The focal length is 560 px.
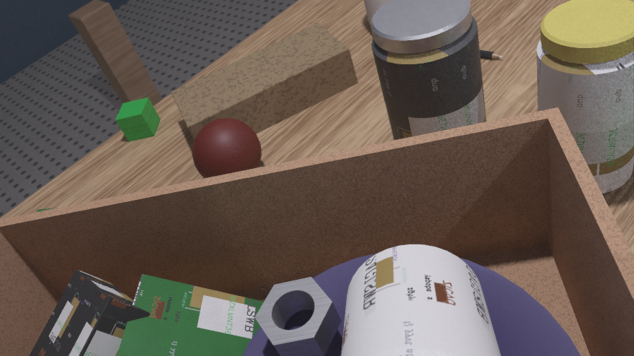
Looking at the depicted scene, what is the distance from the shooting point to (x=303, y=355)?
0.304 meters

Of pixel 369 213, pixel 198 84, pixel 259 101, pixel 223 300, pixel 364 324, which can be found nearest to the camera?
pixel 364 324

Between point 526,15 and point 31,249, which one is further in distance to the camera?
point 526,15

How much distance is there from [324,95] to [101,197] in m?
0.267

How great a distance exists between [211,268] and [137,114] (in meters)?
0.286

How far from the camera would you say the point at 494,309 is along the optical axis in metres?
0.305

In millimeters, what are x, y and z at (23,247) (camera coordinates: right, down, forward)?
(-221, 52, 425)

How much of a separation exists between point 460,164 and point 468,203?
0.123 feet

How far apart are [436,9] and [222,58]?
0.415 metres

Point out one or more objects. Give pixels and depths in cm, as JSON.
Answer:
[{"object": "nut", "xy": [291, 304], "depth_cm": 32.4}, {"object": "block", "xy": [138, 119], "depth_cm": 65.6}, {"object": "box", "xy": [270, 82], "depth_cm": 59.9}, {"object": "jar", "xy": [592, 82], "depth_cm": 36.1}]

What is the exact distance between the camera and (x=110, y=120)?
2.106 metres

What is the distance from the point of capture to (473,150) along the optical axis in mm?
353

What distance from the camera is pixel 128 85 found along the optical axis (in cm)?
186.5

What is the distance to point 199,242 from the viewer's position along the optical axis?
16.43 inches

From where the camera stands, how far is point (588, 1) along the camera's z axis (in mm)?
383

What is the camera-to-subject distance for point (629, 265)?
0.829 ft

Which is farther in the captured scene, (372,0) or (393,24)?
(372,0)

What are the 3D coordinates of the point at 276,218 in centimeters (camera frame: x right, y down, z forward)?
(-2.9, 2.9, 39.8)
